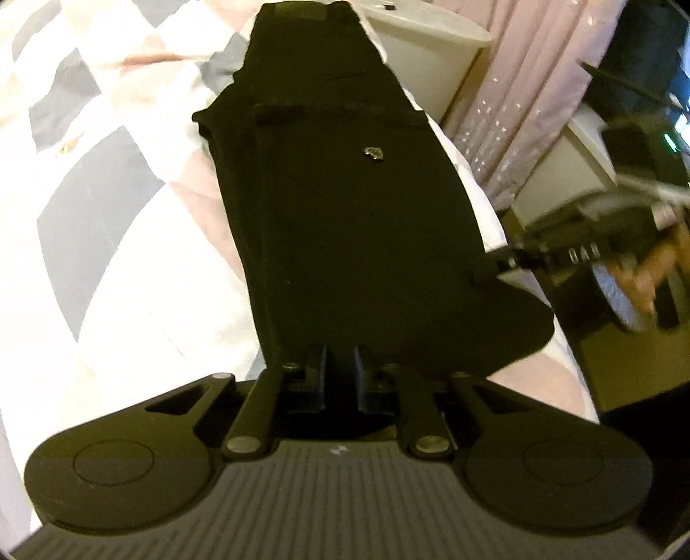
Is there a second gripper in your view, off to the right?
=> Yes, there is.
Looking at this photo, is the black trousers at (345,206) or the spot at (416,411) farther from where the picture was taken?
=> black trousers at (345,206)
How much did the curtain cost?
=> I can't tell its price from what I see.
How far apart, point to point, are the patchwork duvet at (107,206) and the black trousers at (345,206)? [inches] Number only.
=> 7.2
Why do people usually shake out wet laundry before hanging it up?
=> Shaking it out loosens creases and helps it dry smoother.
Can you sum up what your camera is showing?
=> A folded black garment lies on a bed with a diamond-patterned cover, with my gripper in front of it, another gripper on the right and a shiny pink curtain behind.
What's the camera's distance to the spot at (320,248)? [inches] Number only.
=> 7.7
